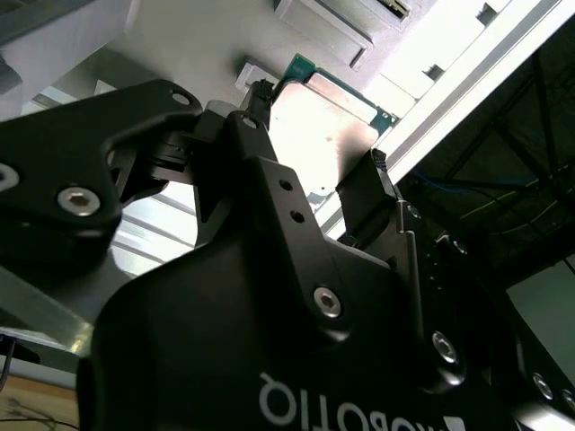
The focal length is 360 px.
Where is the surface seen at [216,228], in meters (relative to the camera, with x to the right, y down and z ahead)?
(-0.020, 0.004, 0.101)

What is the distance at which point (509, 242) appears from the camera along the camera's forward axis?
148.4cm

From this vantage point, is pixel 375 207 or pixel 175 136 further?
pixel 375 207

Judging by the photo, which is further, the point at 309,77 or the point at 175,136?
the point at 309,77

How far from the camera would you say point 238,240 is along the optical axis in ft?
0.269

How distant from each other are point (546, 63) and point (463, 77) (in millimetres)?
1058

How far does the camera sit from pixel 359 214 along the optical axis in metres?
0.148

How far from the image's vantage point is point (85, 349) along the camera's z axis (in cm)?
6.1

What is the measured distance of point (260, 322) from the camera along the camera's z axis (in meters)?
0.068

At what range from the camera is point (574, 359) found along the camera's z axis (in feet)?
3.263

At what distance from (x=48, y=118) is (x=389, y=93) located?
0.214m

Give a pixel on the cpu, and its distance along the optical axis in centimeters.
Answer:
(329, 126), 14.8 centimeters

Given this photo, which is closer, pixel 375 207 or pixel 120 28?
pixel 375 207

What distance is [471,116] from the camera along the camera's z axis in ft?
3.641

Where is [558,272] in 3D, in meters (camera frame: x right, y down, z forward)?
(0.837, 0.179, 1.079)

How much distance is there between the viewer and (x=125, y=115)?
0.292ft

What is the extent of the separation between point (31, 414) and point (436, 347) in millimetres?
1224

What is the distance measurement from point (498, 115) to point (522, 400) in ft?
4.053
